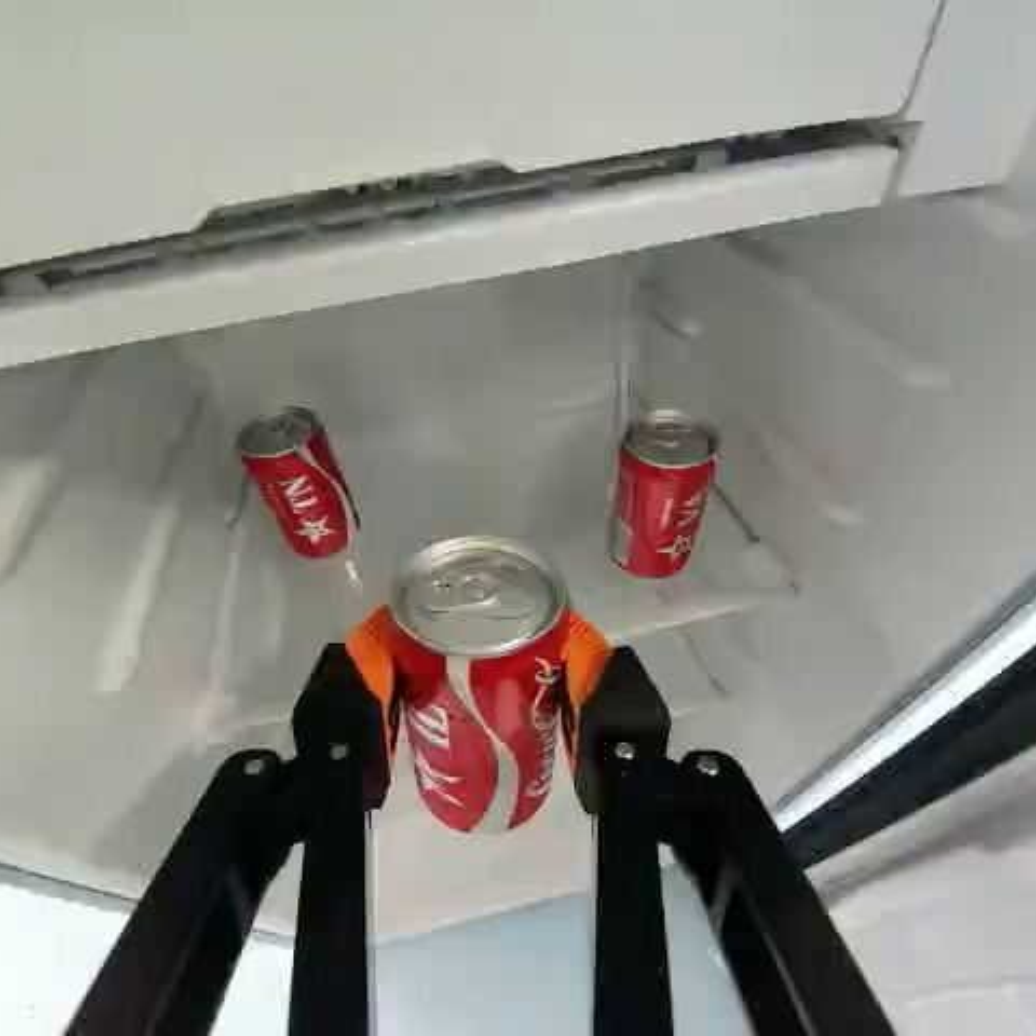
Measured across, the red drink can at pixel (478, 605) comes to 4.6 centimetres.
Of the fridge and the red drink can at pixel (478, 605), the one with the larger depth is the fridge.
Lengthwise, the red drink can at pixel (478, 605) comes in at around 10.9 centimetres.
